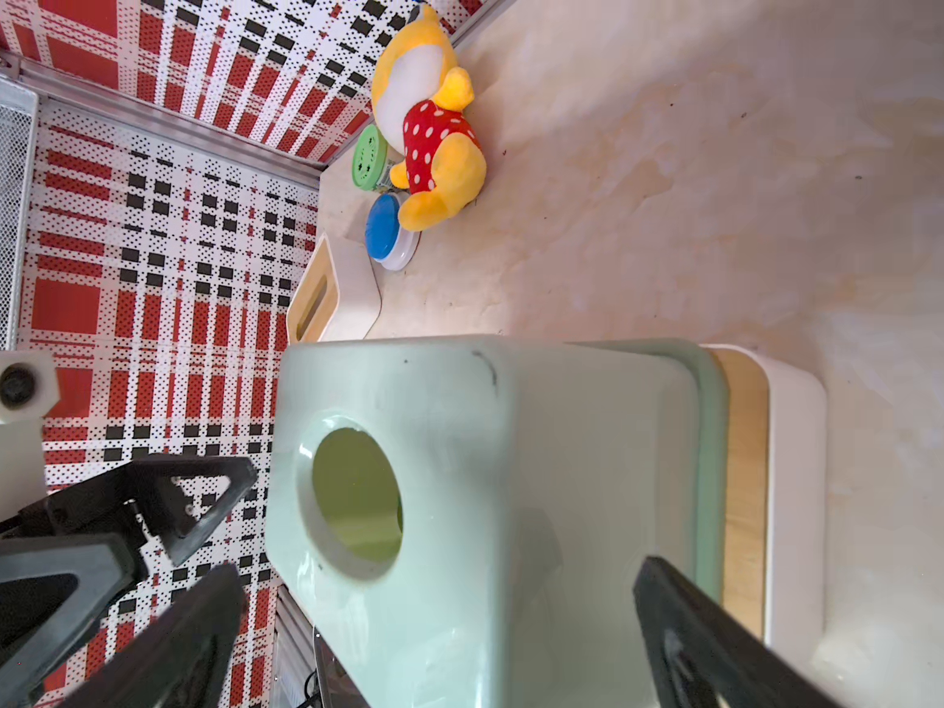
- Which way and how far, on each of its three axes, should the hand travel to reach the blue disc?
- left 5.9 centimetres, up 0.4 centimetres, forward 43.2 centimetres
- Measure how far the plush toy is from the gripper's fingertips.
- about 40.0 centimetres
